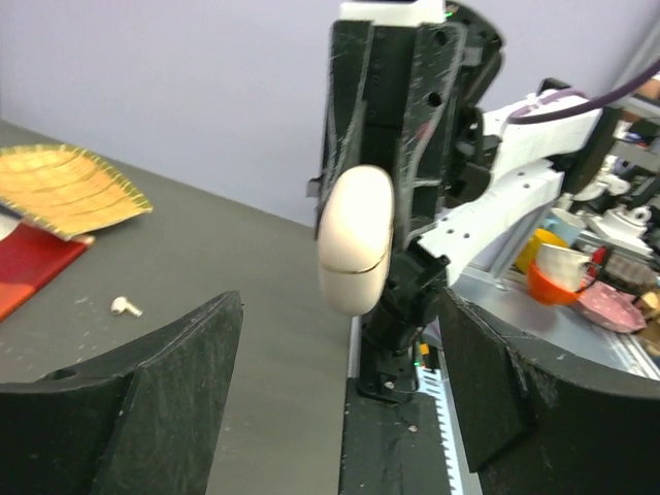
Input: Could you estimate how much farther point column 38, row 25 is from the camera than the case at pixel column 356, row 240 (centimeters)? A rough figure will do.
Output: 53
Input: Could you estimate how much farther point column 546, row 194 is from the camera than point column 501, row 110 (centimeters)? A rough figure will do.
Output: 8
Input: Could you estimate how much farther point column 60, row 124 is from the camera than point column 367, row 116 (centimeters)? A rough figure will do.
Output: 53
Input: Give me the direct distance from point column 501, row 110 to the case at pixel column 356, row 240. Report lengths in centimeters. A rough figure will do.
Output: 35
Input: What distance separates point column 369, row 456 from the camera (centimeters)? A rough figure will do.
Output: 40
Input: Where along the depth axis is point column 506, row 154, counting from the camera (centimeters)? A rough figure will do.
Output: 37
